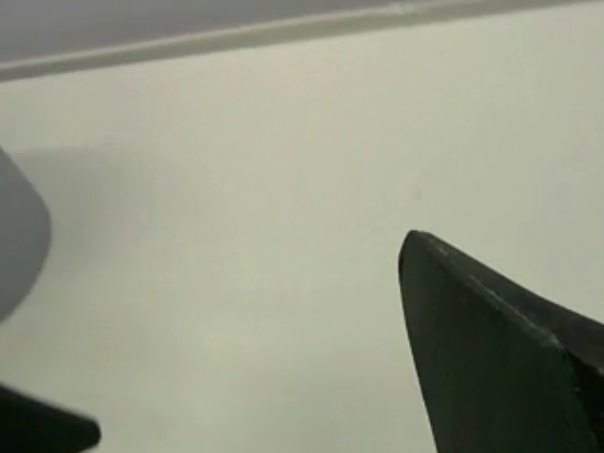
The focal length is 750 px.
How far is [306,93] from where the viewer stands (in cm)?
67.5

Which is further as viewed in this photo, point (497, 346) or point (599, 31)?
point (599, 31)

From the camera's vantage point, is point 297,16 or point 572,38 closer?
point 572,38

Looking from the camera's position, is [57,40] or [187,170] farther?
[57,40]

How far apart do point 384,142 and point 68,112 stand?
0.360 meters

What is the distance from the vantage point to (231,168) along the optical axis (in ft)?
2.134

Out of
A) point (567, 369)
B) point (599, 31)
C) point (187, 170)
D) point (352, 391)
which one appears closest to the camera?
point (567, 369)

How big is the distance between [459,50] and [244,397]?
34.3 cm

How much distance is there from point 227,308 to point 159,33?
0.374m

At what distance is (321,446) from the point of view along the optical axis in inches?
19.06

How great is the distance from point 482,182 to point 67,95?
0.469 meters

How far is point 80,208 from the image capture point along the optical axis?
684 millimetres

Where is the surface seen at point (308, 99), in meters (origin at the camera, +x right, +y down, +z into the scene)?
(0.005, -0.115, 0.669)

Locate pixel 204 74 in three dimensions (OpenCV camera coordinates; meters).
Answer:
(-0.098, -0.154, 0.740)

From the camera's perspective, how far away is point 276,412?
50.6cm

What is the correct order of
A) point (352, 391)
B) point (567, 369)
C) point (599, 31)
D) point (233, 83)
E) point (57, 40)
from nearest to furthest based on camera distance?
point (567, 369), point (352, 391), point (599, 31), point (233, 83), point (57, 40)

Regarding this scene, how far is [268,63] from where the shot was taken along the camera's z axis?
0.718 meters

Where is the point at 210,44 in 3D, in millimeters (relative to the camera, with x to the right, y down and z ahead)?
(-96, -192, 768)

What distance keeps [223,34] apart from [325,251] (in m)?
0.312

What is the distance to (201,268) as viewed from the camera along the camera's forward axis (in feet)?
1.955

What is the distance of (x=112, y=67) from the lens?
799 millimetres

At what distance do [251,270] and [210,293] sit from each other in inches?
1.44

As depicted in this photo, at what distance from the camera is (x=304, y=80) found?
0.687 m
